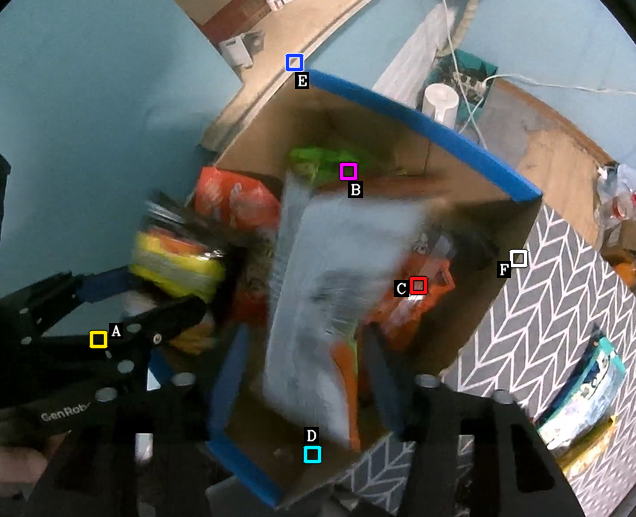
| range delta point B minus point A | 0.15 m |
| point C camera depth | 0.15 m |
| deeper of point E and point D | point E |
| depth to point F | 0.13 m |
